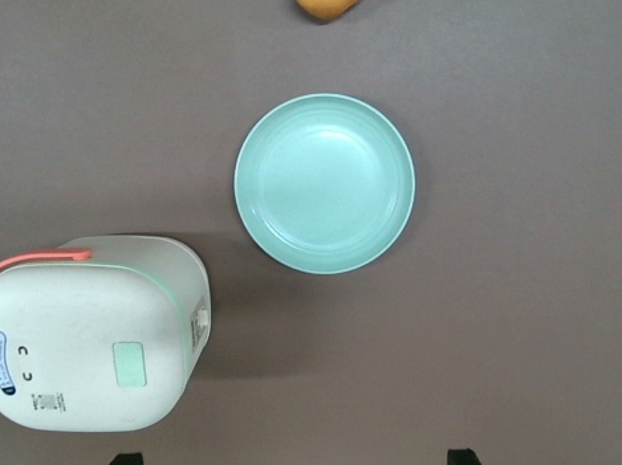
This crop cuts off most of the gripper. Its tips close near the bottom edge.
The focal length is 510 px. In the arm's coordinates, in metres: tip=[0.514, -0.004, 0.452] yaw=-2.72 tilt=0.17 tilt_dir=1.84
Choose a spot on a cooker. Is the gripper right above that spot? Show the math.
Cooker: at (89, 334)
Going straight down, the gripper lands at: (335, 199)
Error right in the picture ~ -0.213 m
Error up in the picture ~ -0.084 m
Picture right, in the arm's axes = (cos(yaw), sin(yaw)) = (cos(-2.72), sin(-2.72)) = (-0.912, -0.409)
Picture up, in the arm's axes = (-sin(yaw), cos(yaw)) = (0.409, -0.912)
Move = error right * picture right + error up * picture up = -0.213 * (-0.912, -0.409) + (-0.084) * (0.409, -0.912) = (0.160, 0.164) m
Goal = tip + move = (0.514, -0.004) + (0.160, 0.164) = (0.674, 0.160) m
Distance to move = sqrt(0.160**2 + 0.164**2) = 0.229 m
Lined up (within 0.02 m)? 0.229 >= 0.02, so no
